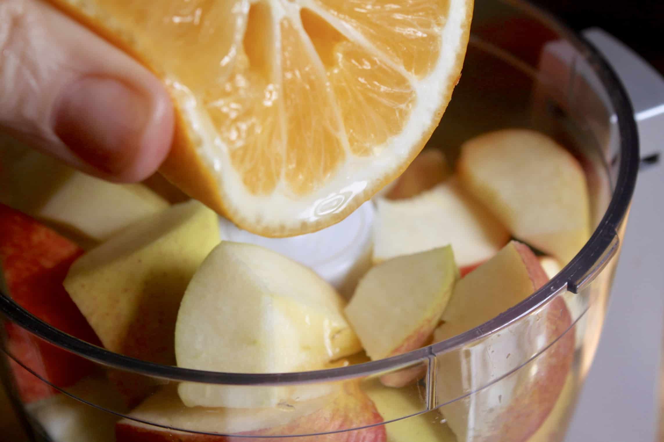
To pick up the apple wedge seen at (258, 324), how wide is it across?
approx. 3.5 centimetres
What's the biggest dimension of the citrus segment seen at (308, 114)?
approx. 3.3 centimetres
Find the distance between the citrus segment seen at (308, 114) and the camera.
approx. 19.1 centimetres
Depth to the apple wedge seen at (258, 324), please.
approx. 19.4 centimetres
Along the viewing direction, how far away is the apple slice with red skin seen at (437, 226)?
approx. 26.1 centimetres
